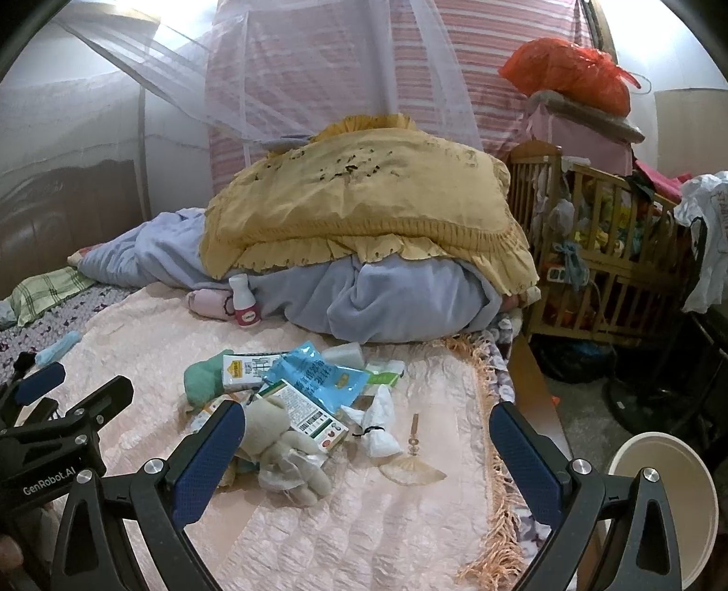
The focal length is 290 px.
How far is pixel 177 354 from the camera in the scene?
47.6 centimetres

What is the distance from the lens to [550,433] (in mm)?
281

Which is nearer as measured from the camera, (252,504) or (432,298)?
(252,504)

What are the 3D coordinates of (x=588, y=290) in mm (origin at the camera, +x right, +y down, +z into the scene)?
(795, -37, 809)

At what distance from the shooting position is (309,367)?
366 millimetres

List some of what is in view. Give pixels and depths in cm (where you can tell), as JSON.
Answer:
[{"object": "stuffed bear", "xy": [285, 440], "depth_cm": 24.7}, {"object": "wooden crib", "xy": [605, 251], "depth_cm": 74.7}, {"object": "knotted white bag", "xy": [379, 428], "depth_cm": 29.7}, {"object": "blue foil wrapper", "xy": [320, 371], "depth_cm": 36.4}, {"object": "white bin", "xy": [675, 505]}]

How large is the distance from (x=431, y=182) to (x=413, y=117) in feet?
1.012

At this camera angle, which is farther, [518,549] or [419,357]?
[419,357]

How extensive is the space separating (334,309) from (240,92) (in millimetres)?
546

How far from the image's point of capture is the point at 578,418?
0.776m

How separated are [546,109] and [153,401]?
1.484 m

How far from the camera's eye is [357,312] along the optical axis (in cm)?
41.4

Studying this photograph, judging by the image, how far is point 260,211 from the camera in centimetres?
51.7

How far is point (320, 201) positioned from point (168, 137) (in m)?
1.888

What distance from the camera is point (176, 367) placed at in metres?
0.441

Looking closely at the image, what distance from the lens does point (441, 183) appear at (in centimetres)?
45.1

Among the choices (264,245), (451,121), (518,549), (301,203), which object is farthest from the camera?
(451,121)

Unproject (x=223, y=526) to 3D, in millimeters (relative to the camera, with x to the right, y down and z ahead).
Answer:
(-140, 224, 193)
